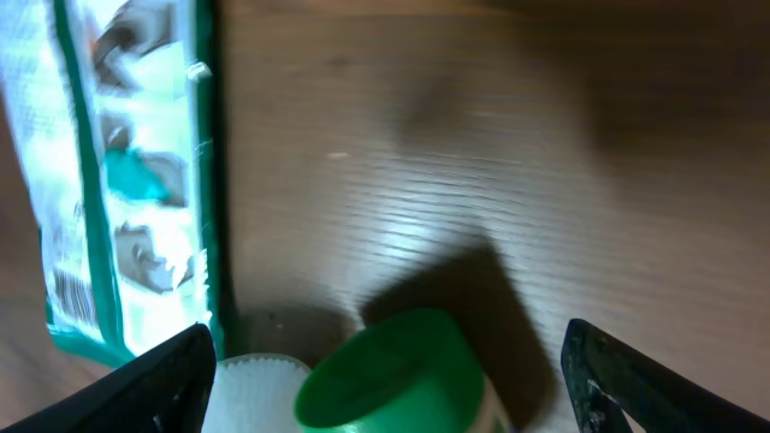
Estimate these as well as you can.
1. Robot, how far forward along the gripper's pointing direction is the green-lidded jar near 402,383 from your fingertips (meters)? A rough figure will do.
0.02 m along the approach axis.
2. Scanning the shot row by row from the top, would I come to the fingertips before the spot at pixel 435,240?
No.
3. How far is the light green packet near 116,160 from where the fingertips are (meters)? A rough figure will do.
0.16 m away.
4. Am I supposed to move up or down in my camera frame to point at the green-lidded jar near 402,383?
Down, in the image.
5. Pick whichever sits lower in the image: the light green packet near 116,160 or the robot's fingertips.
The robot's fingertips are lower in the image.
